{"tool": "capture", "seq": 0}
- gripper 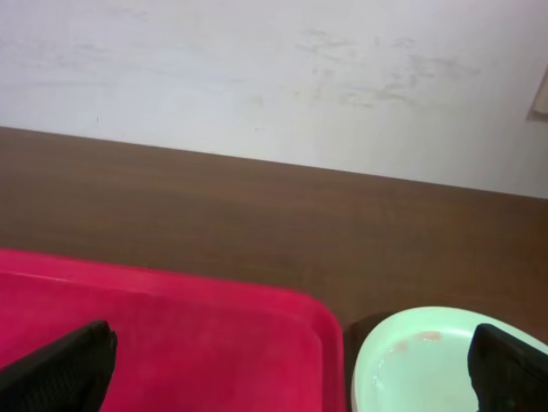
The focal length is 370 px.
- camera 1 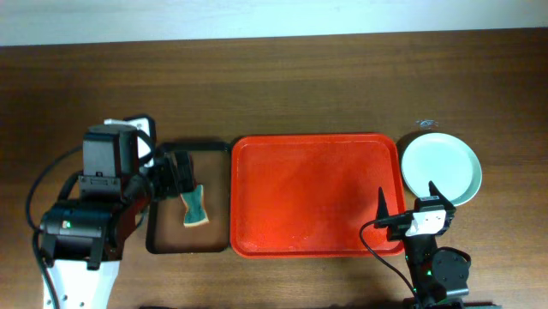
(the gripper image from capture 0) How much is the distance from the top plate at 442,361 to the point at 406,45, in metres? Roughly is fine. 0.42
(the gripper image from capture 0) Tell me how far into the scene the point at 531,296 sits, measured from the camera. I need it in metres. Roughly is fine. 0.38
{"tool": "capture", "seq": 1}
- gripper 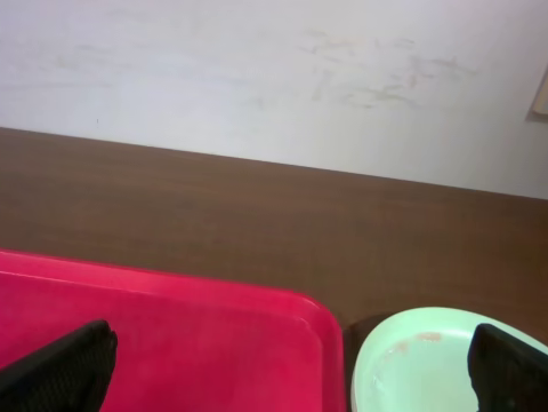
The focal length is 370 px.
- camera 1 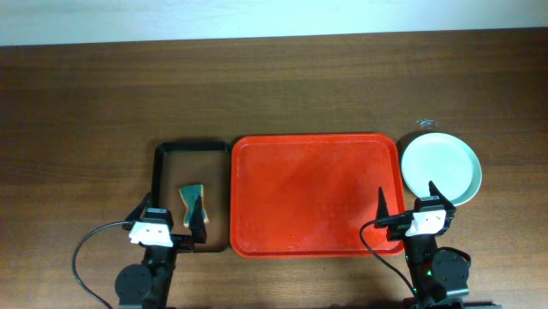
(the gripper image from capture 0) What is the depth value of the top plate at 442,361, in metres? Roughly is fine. 0.29
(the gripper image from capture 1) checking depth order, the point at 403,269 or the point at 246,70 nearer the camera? point at 403,269
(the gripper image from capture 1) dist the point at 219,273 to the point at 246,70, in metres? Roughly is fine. 0.33
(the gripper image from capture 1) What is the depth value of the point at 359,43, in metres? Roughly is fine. 0.52
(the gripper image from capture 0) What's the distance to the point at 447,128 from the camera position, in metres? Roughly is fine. 0.56
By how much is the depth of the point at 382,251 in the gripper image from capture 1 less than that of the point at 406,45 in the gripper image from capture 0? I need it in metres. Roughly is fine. 0.09
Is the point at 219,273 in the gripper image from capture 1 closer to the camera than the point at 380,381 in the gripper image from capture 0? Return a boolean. False
